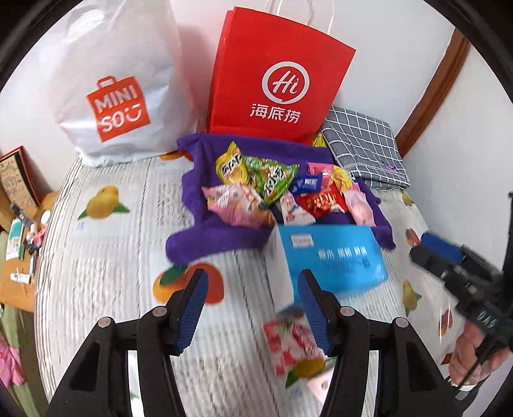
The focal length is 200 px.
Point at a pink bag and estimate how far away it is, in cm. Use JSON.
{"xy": [237, 205], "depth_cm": 23.1}
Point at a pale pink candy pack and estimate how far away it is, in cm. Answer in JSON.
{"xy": [360, 208], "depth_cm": 28.7}
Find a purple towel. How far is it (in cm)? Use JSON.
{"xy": [205, 237], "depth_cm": 20.8}
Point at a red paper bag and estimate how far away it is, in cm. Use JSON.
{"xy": [275, 77], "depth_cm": 25.3}
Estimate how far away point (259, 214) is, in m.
0.232
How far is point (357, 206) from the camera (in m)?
0.289
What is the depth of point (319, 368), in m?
0.177
